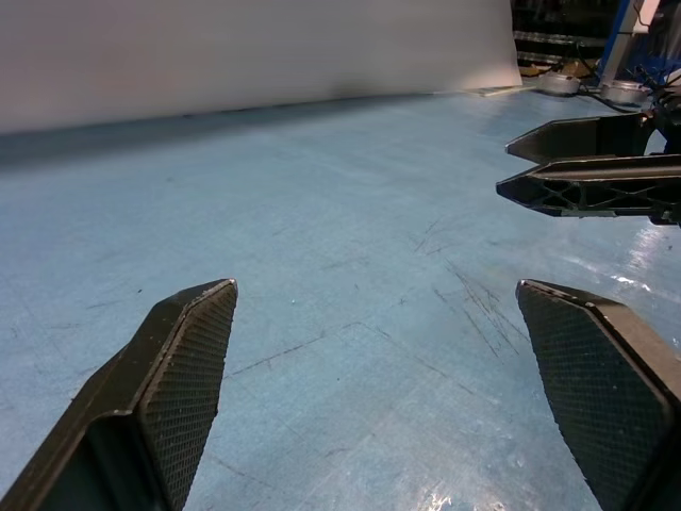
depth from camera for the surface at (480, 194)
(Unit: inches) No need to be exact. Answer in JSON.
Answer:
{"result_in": 16}
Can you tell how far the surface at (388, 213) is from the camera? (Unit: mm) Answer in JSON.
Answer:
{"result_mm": 348}
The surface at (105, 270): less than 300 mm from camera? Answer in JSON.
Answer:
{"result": true}
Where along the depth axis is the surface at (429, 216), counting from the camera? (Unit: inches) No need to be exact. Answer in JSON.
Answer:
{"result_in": 14}
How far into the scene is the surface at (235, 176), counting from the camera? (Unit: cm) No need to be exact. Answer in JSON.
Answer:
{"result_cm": 40}
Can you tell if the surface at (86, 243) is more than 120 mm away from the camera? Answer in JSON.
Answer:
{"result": true}
